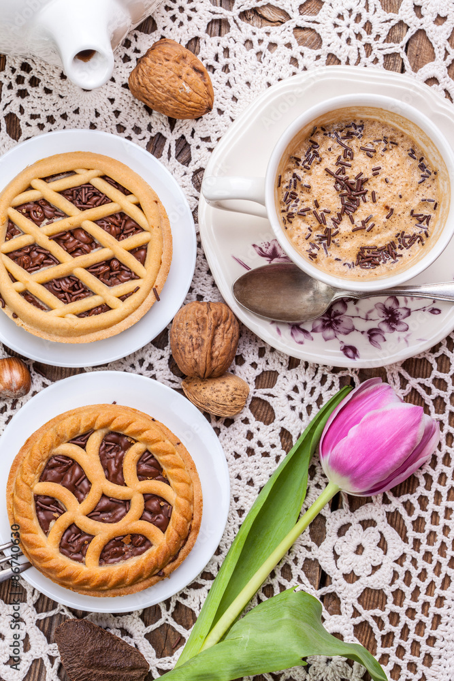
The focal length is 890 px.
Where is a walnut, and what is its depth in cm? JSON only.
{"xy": [172, 81], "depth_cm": 42.7}
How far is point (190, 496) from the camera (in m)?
0.431
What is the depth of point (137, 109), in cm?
44.9
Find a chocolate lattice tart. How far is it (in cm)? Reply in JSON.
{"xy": [105, 500], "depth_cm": 42.8}
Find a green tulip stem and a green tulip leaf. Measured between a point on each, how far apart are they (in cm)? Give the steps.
Green tulip stem: at (267, 568), depth ≈ 43.0 cm
Green tulip leaf: at (263, 527), depth ≈ 43.7 cm
Offset in the image plane ≈ 1.8 cm
Depth offset = 43.7 - 43.0 = 0.7 cm
Total distance = √(offset in the image plane² + depth offset²) = √(1.8² + 0.7²) = 1.9 cm
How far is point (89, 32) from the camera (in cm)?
36.3
